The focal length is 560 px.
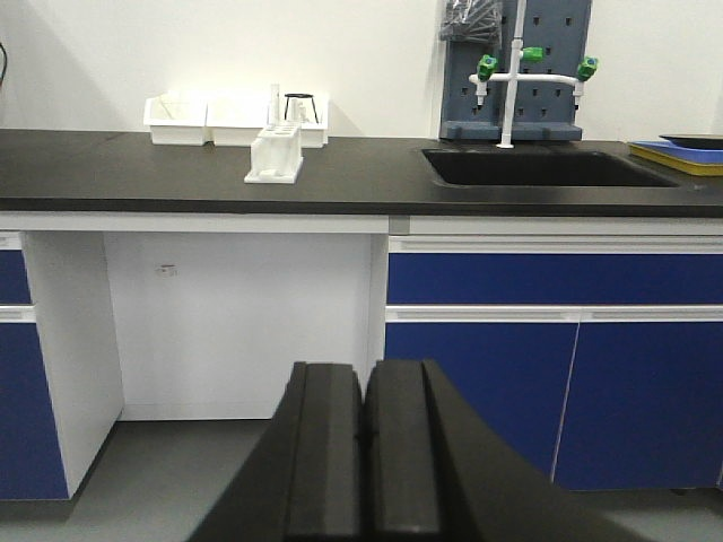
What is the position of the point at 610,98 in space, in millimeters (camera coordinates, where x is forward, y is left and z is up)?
(1713, -755, 471)

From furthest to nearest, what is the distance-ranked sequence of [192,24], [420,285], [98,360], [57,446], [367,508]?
1. [192,24]
2. [98,360]
3. [57,446]
4. [420,285]
5. [367,508]

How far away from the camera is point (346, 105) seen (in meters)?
1.670

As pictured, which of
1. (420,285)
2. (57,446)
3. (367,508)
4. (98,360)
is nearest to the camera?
(367,508)

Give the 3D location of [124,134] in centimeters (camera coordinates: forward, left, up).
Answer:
(161.5, 68.0, 34.1)

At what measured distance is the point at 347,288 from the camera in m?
1.422

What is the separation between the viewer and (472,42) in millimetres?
1563

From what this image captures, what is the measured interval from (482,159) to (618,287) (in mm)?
547

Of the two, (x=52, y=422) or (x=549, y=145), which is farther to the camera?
(x=549, y=145)

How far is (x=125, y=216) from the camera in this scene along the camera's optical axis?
0.989 m

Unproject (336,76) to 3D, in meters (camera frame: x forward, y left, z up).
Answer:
(1.639, 0.075, 0.519)

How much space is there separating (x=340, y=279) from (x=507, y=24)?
2.789ft

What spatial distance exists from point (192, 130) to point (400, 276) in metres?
0.742

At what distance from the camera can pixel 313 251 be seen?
138.4cm

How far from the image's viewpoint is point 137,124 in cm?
166.4

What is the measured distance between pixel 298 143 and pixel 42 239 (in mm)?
538

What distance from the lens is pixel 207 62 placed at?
161.1 centimetres

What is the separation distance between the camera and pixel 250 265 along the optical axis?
4.563 feet

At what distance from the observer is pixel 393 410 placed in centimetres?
9.5

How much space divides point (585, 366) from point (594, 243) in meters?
0.265

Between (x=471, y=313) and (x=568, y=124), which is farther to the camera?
(x=568, y=124)

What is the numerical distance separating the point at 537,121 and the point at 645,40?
385 millimetres

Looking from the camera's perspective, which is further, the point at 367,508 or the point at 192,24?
the point at 192,24
